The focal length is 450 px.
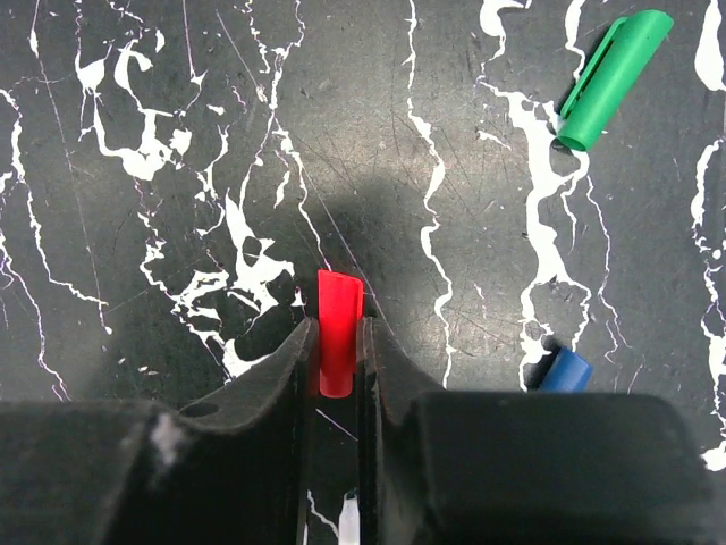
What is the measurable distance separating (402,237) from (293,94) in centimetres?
5.7

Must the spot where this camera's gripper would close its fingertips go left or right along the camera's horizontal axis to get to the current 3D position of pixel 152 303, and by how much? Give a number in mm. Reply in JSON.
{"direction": "left", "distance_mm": 64}

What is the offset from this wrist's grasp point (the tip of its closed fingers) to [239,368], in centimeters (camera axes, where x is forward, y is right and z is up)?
(0.6, -3.5, -1.5)

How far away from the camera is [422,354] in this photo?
0.505 feet

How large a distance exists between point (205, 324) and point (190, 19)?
0.318 feet

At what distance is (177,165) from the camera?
5.66 inches

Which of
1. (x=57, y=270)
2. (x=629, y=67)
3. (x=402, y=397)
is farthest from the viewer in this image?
(x=57, y=270)

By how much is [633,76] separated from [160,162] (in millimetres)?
148

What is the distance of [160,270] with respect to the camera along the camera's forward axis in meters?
0.150

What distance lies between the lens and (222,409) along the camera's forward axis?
7.2cm

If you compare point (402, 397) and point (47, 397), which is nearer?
point (402, 397)

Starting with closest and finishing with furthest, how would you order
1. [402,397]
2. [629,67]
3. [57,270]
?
[402,397], [629,67], [57,270]

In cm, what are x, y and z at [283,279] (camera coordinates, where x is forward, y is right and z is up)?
(15.0, -2.7, -0.1)

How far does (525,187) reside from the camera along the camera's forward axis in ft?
0.474

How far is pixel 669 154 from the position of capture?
5.62 inches

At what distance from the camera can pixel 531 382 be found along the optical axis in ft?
0.510

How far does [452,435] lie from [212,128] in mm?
136

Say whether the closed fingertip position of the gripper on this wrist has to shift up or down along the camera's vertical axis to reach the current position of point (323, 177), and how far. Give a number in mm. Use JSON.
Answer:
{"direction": "up", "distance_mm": 49}

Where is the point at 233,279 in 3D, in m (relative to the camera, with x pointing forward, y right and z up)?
(0.150, -0.044, -0.001)

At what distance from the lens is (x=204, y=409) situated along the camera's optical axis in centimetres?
7.2

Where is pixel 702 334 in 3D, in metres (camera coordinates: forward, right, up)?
(0.152, 0.117, -0.020)

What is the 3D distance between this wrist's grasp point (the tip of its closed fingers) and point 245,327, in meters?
0.033

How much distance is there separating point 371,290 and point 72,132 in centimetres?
11.0

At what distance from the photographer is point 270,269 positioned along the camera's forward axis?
14.9cm

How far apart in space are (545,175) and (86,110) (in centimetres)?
14.9

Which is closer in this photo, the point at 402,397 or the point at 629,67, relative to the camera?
the point at 402,397
